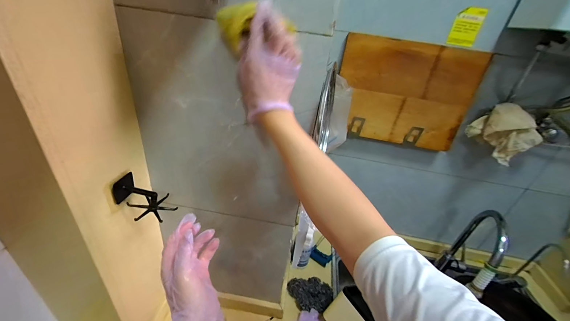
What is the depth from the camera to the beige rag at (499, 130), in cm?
67.6
